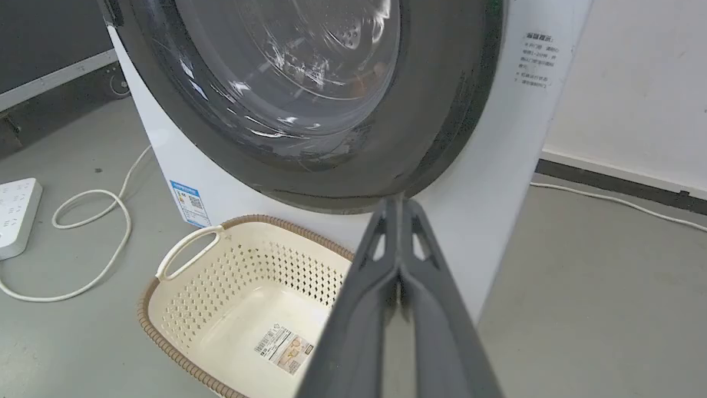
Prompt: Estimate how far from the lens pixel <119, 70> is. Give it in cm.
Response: 126.4

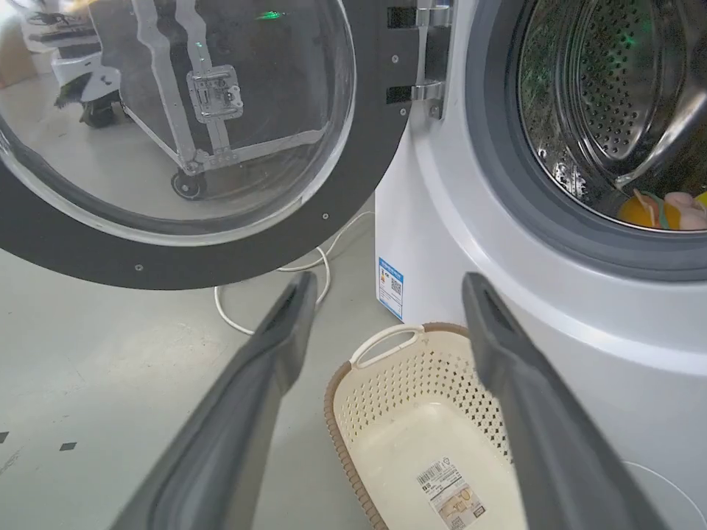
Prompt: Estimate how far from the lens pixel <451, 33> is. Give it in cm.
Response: 37.4

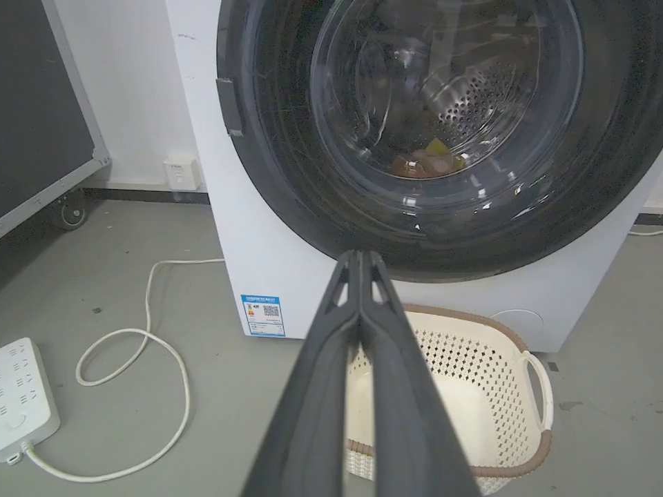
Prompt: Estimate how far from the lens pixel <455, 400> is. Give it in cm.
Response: 57.9

